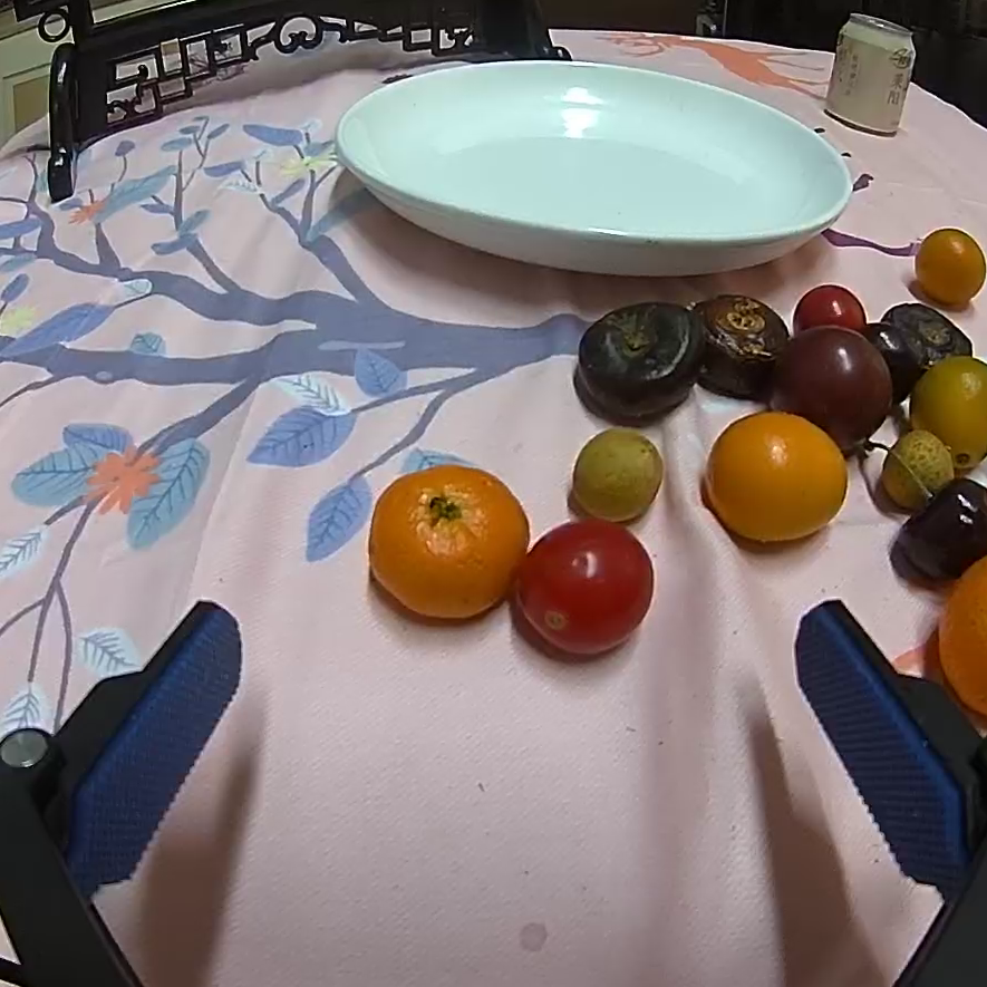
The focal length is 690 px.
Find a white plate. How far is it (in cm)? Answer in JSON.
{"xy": [549, 163], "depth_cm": 35.3}
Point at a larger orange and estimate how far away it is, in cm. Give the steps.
Location: (450, 535)
Edges: (370, 524), (522, 558)
Size in pixels = sqrt((522 - 370)^2 + (558 - 524)^2) = 156 px
Actual size: about 3.6 cm
Depth = focal length * actual size / size in pixels = 690 * 3.6 / 156 = 15.9 cm
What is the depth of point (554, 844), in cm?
12.2
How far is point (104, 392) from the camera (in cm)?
22.0
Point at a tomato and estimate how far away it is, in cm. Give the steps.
Location: (586, 576)
Edges: (537, 634), (635, 536)
Size in pixels = sqrt((635 - 537)^2 + (634 - 536)^2) = 139 px
Actual size: about 3.1 cm
Depth = focal length * actual size / size in pixels = 690 * 3.1 / 139 = 15.4 cm
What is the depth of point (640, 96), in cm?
40.8
